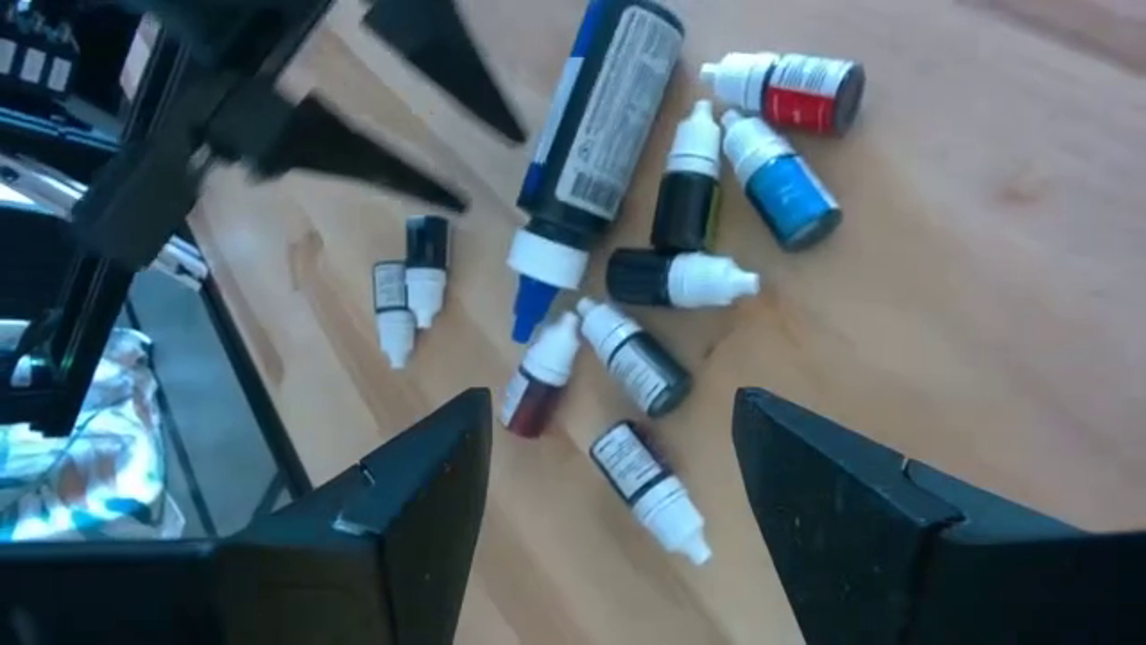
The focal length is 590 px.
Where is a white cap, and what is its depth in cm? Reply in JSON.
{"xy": [709, 280], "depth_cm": 17.6}
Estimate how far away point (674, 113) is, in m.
0.204
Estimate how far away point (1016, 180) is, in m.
0.146
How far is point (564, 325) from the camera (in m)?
0.209
